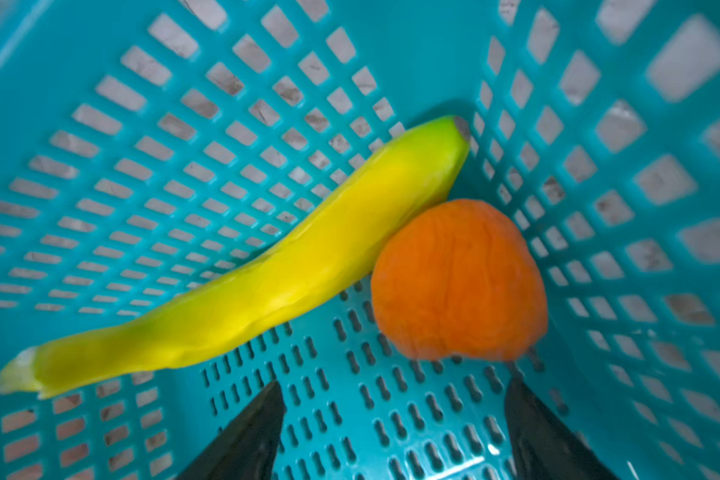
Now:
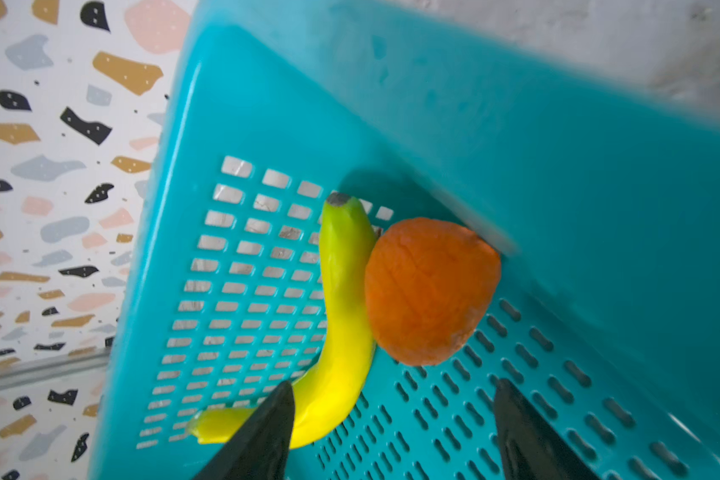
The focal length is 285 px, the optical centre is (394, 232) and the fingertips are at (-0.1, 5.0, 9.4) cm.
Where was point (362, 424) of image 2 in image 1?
[277, 351]
